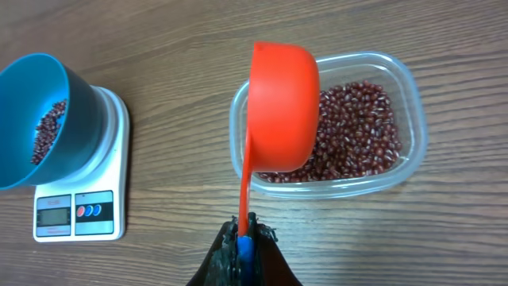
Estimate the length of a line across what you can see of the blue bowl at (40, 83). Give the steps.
Real size: about 15.2 cm
Edges: (51, 56), (51, 181)
Size in the image = 181 - 56 = 125 px
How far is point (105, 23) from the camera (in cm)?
46.1
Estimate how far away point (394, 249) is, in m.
0.239
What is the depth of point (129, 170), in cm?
36.0
